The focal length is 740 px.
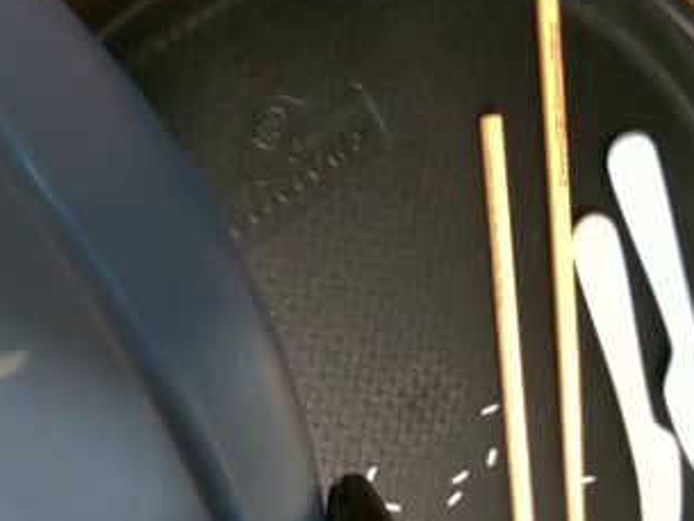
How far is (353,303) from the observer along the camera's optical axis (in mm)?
271

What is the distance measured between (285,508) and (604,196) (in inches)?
10.18

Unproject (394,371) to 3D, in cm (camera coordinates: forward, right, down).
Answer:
(28.0, 1.8, 4.2)

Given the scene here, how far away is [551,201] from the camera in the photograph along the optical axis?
293mm

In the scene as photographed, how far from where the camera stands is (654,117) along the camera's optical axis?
30.7 cm

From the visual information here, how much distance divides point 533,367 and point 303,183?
122mm

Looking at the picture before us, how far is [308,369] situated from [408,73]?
11.3cm

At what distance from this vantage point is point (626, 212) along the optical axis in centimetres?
30.6

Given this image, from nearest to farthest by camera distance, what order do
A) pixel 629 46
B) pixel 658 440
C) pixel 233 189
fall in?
pixel 233 189
pixel 629 46
pixel 658 440

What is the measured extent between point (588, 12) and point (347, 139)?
112 mm

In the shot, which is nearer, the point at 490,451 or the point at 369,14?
the point at 369,14

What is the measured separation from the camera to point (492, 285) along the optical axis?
0.290 m

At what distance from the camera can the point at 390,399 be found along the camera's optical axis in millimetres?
281

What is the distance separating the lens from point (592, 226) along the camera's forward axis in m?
0.300

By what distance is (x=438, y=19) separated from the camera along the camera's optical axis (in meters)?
0.269

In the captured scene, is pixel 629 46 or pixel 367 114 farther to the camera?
pixel 629 46

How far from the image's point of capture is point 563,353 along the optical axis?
0.996 feet

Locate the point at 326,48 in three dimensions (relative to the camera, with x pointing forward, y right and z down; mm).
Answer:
(255, -7, -73)

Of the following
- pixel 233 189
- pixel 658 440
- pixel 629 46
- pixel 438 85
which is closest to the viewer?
pixel 233 189

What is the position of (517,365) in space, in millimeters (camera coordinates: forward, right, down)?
(294, 67, 41)

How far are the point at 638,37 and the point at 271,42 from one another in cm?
15.1

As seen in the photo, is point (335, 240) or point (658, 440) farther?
point (658, 440)

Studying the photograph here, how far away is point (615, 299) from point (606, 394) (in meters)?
0.041
